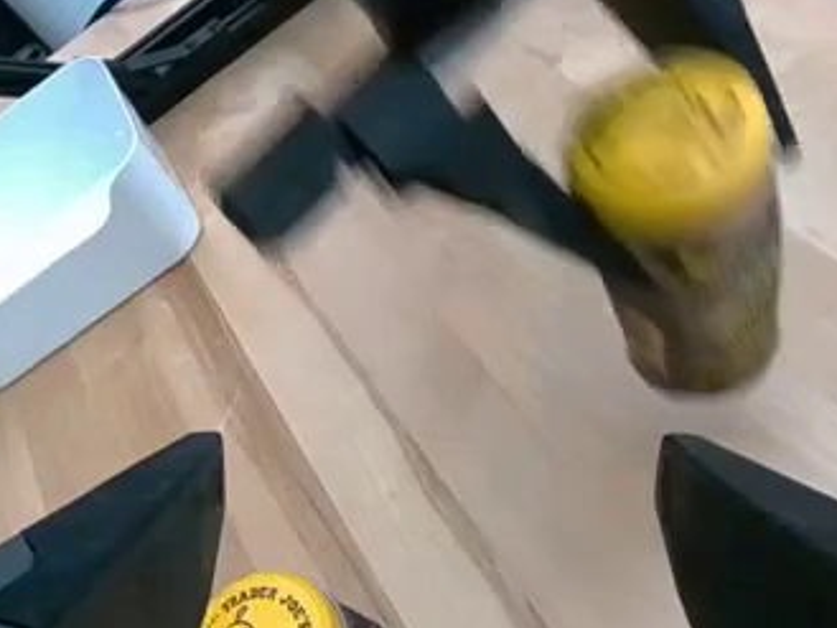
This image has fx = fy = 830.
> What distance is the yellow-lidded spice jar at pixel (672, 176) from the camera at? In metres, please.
approx. 0.193 metres
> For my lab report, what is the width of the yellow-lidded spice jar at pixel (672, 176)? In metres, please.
approx. 0.040 metres
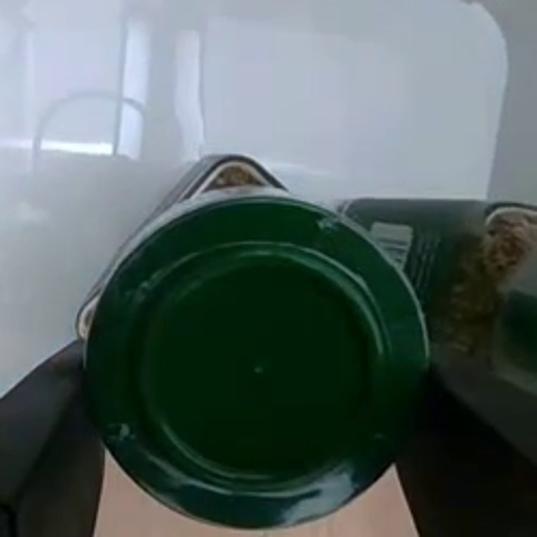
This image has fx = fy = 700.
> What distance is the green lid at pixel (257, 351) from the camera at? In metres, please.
approx. 0.087 metres
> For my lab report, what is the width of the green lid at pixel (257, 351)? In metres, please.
approx. 0.042 metres
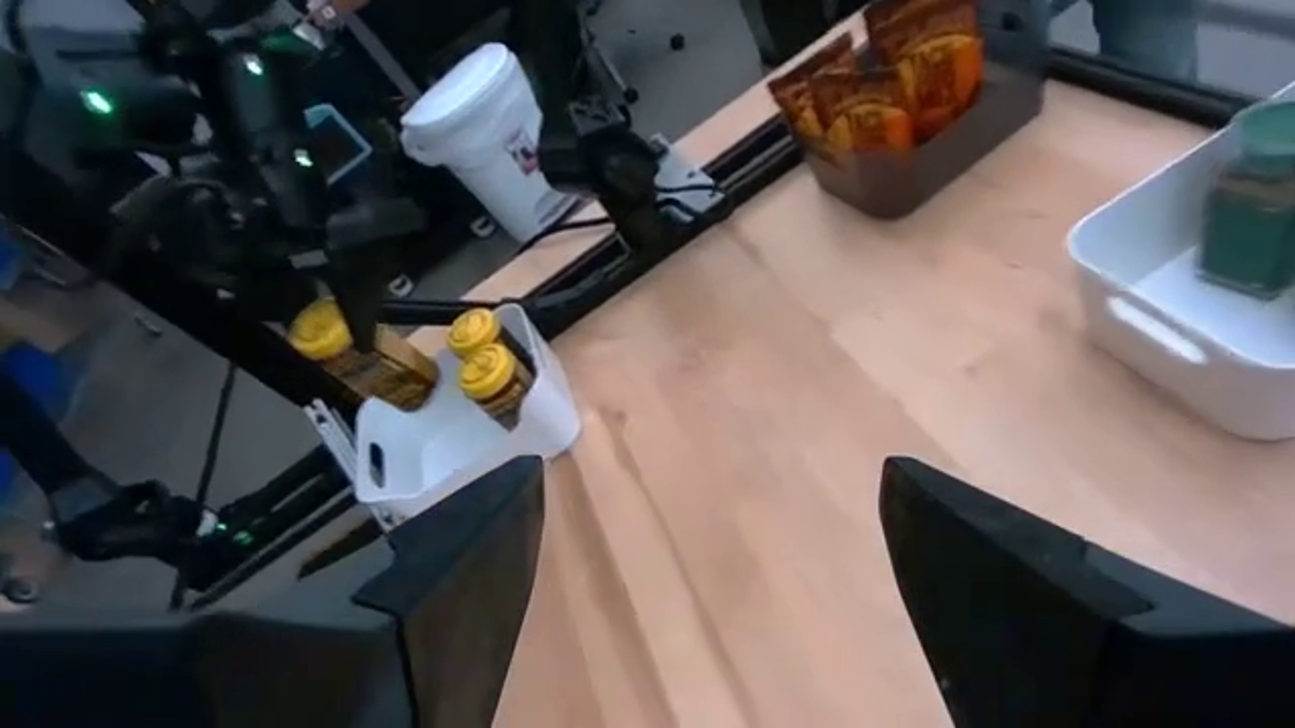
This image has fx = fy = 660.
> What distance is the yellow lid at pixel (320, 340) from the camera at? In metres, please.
approx. 0.453 metres
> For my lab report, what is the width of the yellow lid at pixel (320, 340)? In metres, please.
approx. 0.039 metres
